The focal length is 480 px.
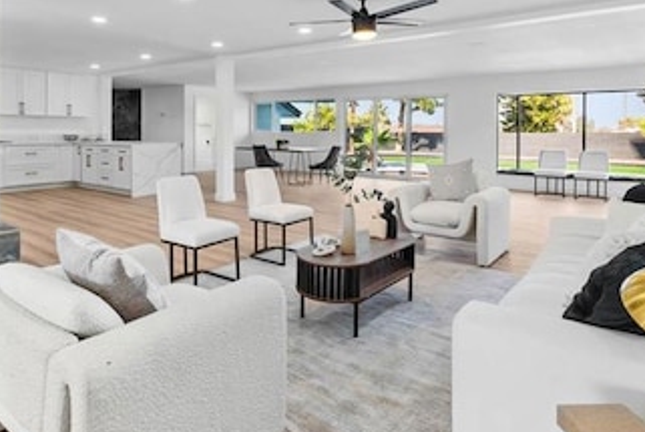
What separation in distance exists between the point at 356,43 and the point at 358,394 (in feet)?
14.9

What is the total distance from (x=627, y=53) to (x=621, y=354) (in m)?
7.04

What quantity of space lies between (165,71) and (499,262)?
656cm

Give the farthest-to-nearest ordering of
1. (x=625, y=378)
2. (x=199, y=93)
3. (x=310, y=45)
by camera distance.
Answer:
(x=199, y=93) → (x=310, y=45) → (x=625, y=378)

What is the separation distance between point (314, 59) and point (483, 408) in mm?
6401

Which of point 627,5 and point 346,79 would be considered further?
point 346,79

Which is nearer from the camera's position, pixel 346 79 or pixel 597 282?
pixel 597 282

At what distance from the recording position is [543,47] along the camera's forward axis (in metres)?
6.23

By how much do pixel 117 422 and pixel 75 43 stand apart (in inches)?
233

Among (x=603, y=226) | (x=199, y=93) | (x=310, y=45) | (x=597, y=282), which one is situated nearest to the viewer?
(x=597, y=282)

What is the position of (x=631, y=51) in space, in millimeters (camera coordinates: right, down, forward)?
(4157, -2307, 6747)

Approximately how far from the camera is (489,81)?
9.37 metres

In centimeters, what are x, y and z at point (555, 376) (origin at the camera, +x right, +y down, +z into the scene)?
(61, 40, 145)

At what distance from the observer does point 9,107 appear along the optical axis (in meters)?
7.70

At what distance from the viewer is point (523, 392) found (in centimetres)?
151

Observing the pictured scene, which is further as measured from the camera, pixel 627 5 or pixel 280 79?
pixel 280 79

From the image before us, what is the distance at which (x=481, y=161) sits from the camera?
969 cm

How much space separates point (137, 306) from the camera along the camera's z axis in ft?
5.16

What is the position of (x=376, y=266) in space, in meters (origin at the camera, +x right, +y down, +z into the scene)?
(0.32, 0.28, 3.19)

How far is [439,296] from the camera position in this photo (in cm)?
366

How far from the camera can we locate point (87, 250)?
1636 mm

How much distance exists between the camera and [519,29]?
16.4 feet

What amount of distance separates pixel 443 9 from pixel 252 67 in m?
4.54
